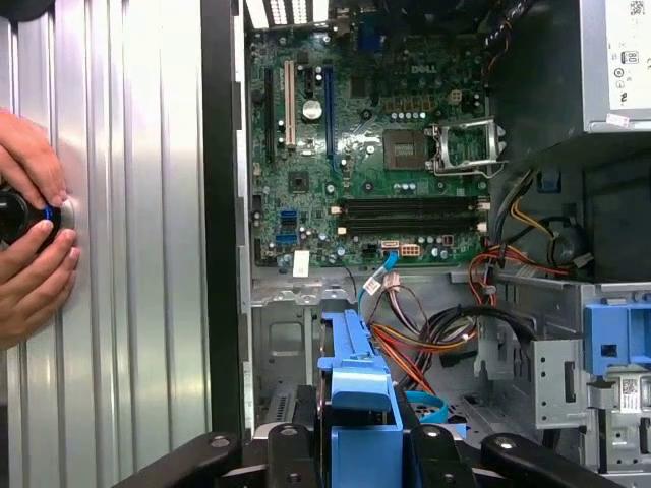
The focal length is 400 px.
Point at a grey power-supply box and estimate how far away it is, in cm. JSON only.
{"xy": [571, 80], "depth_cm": 28.7}
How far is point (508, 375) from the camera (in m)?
0.38
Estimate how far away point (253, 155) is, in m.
0.41
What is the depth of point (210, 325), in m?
0.26
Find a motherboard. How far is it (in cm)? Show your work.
Location: (349, 192)
Edge pixels: (366, 31), (371, 264)
Size in the image = sqrt((371 - 366)**2 + (264 - 31)**2) = 233 px
Physical size ~ 23.6 cm
Depth = focal length * physical size / size in the image = 400 * 23.6 / 233 = 40.5 cm
